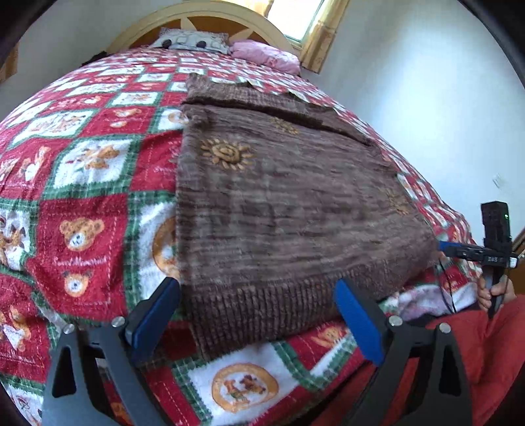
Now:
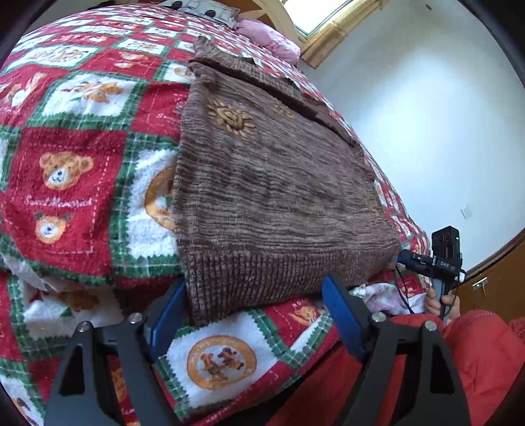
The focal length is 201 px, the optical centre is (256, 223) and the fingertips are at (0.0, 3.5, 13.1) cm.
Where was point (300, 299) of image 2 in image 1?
[325, 322]
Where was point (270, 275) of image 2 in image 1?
[283, 306]
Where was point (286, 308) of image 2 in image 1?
[309, 333]
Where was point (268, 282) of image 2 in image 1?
[283, 314]
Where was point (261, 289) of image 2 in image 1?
[277, 321]
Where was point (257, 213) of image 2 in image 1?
[263, 246]
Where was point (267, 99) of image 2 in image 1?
[266, 121]
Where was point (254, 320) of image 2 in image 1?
[274, 348]
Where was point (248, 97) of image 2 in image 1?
[245, 125]
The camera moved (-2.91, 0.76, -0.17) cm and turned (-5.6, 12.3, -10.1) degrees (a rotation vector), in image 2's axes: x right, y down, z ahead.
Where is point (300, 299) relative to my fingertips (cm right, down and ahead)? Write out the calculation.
Match in image 1: (325, 322)
Lens distortion: too large to triangulate
Depth: about 16.5 cm
Right of the camera: about 3.8 cm
Down from the camera: about 6.6 cm
Offset = (right, down, depth) - fingertips = (3.8, 6.6, 16.5) - (0.0, 3.5, 13.1) = (3.8, 3.1, 3.4) cm
Would closing now pinch that exact spot? no
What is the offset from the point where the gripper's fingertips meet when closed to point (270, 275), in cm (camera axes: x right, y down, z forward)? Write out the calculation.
Match in image 1: (283, 306)
Lens distortion: small
With the camera's turn undone = (283, 306) rotated by (5.6, -12.3, 10.1) degrees = (227, 284)
Shift in x = 227 - 270 = -43 px
Pixels from centre = 227 - 256 = -29 px
Depth = (focal length * move right - pixels from centre * move ahead) / shift = (201 * (-2.91) - (-29) * (-0.17)) / (-43) = (-584.91 - 4.93) / (-43) = -589.84 / (-43) = 13.7 cm
Right of the camera = (x - centre x) * depth / focal length = (270 - 256) * 13.7 / 201 = 1.0 cm
Down from the camera = (y - centre y) * depth / focal length = (275 - 223) * 13.7 / 201 = 3.5 cm
Offset = (right, down, depth) - fingertips = (1.0, 3.5, 13.7) - (0.0, 3.5, 13.1) = (1.0, 0.0, 0.6) cm
Would closing now pinch that exact spot? maybe
